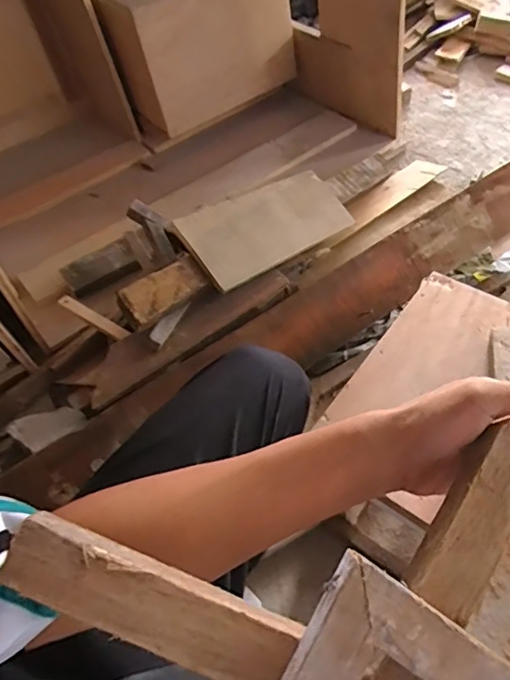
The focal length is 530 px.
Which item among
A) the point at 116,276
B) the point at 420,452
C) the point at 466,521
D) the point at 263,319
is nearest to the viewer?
the point at 466,521

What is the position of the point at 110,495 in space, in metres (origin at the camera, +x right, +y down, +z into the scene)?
(-0.096, 0.105, 0.376)

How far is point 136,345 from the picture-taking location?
2.952 ft

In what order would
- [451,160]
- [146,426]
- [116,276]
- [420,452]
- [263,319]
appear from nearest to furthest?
[420,452]
[146,426]
[263,319]
[116,276]
[451,160]

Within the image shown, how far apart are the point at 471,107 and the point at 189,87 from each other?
768 mm

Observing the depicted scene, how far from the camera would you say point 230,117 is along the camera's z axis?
1.396 metres

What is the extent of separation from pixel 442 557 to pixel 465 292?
0.490m

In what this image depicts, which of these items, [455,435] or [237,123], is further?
[237,123]

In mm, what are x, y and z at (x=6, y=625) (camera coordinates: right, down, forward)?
(-131, 152, 305)

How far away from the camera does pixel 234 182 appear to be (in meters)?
1.246

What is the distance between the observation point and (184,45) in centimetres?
114.7

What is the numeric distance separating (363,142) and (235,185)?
1.138 feet

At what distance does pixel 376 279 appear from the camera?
3.135ft

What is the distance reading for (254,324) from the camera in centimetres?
90.6

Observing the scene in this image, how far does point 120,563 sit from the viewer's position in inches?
11.80

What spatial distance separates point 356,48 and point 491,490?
1277 mm

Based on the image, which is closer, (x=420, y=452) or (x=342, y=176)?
(x=420, y=452)

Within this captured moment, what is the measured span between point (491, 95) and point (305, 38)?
55.0cm

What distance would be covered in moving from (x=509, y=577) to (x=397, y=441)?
19.76 inches

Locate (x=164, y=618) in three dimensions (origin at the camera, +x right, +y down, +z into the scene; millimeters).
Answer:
(-47, 149, 296)

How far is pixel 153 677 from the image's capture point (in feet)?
1.409

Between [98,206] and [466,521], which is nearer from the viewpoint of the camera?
[466,521]

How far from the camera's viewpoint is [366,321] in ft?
3.089
